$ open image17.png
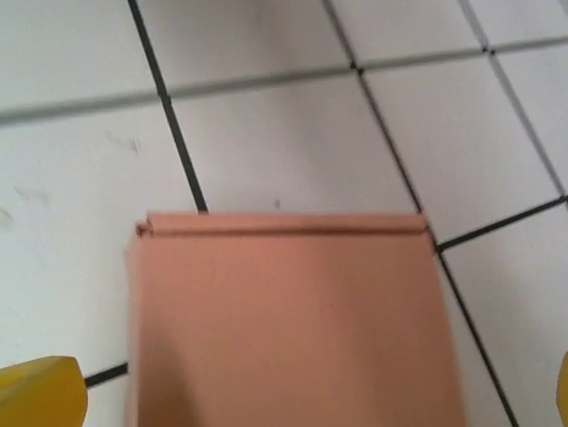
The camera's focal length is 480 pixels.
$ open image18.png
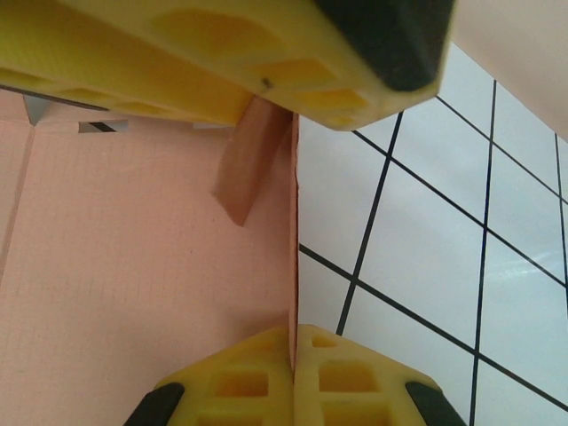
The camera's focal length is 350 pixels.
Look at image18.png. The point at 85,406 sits 12cm from the camera.
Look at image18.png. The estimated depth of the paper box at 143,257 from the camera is 13cm.
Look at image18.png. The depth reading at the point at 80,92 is 7cm.
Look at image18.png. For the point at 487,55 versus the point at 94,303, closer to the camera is the point at 94,303.
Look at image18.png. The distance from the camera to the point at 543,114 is 39cm.
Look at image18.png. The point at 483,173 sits 30cm from the camera.
